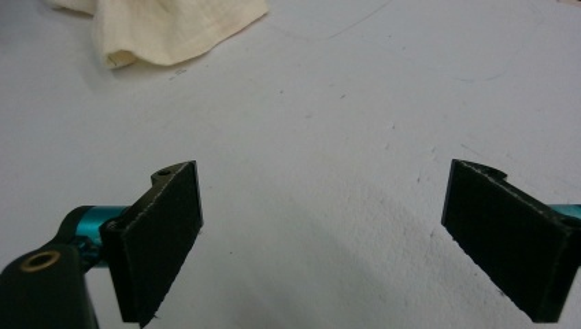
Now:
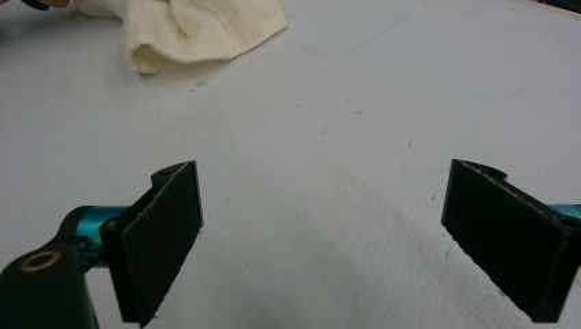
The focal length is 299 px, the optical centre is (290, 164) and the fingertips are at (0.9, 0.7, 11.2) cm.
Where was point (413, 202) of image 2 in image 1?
[397, 184]
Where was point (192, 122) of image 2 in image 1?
[172, 111]
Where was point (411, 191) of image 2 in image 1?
[396, 174]
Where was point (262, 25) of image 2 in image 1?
[242, 11]
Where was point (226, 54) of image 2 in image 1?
[206, 47]
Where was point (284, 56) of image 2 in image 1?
[266, 42]
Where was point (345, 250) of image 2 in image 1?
[330, 234]
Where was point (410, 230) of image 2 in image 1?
[395, 213]
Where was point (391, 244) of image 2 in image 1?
[376, 227]
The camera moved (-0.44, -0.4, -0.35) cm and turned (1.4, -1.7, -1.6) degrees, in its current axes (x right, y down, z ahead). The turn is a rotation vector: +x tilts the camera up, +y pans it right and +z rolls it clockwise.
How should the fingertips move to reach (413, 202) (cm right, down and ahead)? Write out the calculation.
Match in image 1: (397, 184)
Lens distortion: small
With the camera's turn undone = (397, 184) rotated by (-1.4, 1.7, 1.6) degrees = (407, 195)
Shift in y = 195 - 202 = -7 px, too small to triangulate
Depth: about 16.6 cm
Right of the camera = (x - centre x) * depth / focal length = (413 - 290) * 16.6 / 299 = 6.8 cm
Down from the camera = (y - centre y) * depth / focal length = (202 - 164) * 16.6 / 299 = 2.1 cm
From the fingertips = (right, down, depth) - fingertips = (6.8, 2.1, 16.6) - (0.9, 0.7, 11.2) = (5.9, 1.4, 5.4) cm
Between the fingers? no
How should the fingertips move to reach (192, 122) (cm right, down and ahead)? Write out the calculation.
Match in image 1: (172, 111)
Lens distortion: small
With the camera's turn undone = (172, 111) rotated by (-1.4, 1.7, 1.6) degrees = (184, 116)
Shift in x = 184 - 192 = -8 px, too small to triangulate
Depth: about 20.8 cm
Right of the camera = (x - centre x) * depth / focal length = (192 - 290) * 20.8 / 299 = -6.8 cm
Down from the camera = (y - centre y) * depth / focal length = (122 - 164) * 20.8 / 299 = -2.9 cm
From the fingertips = (right, down, depth) - fingertips = (-6.8, -2.9, 20.8) - (0.9, 0.7, 11.2) = (-7.7, -3.6, 9.6) cm
Between the fingers? no
